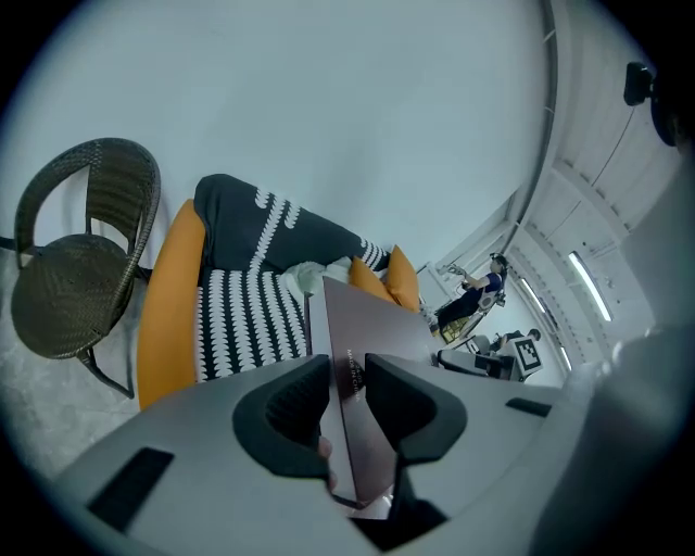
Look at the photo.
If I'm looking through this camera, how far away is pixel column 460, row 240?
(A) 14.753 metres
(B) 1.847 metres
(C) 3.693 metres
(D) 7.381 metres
B
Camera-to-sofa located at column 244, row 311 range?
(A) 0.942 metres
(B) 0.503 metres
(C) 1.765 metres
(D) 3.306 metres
B
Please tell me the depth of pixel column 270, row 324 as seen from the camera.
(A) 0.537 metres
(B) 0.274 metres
A
